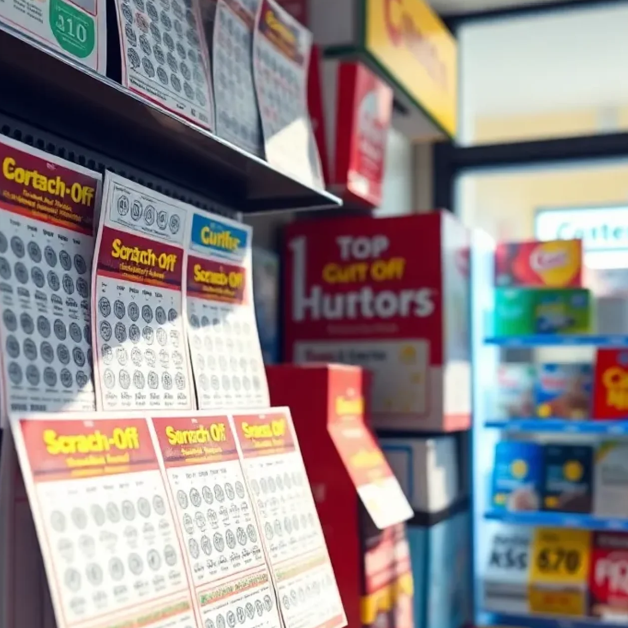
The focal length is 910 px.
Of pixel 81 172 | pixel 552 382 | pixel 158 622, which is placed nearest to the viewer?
pixel 158 622

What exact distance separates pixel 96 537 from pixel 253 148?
850mm

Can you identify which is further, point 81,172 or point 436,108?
point 436,108

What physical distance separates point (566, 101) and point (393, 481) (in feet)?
8.36

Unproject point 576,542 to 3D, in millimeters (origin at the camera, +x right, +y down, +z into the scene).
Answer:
(888, 771, 3070)

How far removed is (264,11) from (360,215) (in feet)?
4.00

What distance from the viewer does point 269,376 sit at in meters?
2.09

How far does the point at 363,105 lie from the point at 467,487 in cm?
138

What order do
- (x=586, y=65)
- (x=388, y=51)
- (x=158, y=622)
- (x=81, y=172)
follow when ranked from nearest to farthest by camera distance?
(x=158, y=622) → (x=81, y=172) → (x=388, y=51) → (x=586, y=65)

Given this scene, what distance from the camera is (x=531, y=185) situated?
15.5ft

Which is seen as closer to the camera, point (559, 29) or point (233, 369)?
point (233, 369)

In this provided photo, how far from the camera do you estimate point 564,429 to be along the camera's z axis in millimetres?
2998

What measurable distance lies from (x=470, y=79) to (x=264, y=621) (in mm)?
2902

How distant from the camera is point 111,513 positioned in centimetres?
108

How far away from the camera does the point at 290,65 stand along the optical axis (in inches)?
74.8

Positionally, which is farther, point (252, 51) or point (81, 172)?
point (252, 51)

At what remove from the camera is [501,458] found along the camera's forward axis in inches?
125

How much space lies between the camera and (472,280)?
9.77ft

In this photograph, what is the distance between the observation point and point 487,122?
379 cm

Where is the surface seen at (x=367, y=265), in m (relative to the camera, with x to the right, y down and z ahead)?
(0.16, -0.14, 2.68)

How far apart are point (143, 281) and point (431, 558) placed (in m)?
1.58

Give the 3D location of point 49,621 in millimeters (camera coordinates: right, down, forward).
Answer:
(-308, 358, 1055)

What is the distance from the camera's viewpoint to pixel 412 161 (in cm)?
360
